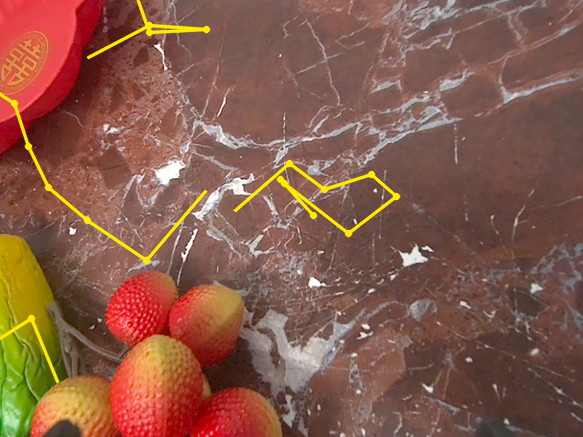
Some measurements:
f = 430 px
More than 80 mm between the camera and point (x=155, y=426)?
yes
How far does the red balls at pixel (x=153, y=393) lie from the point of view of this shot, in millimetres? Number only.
160
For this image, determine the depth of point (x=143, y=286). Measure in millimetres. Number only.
221
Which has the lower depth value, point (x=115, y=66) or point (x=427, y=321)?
point (x=427, y=321)
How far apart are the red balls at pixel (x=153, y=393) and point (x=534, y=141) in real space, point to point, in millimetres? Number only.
200
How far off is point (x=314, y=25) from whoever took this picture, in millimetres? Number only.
274
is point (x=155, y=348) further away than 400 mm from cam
no
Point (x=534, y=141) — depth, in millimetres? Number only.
213
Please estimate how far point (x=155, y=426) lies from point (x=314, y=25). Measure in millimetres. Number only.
228
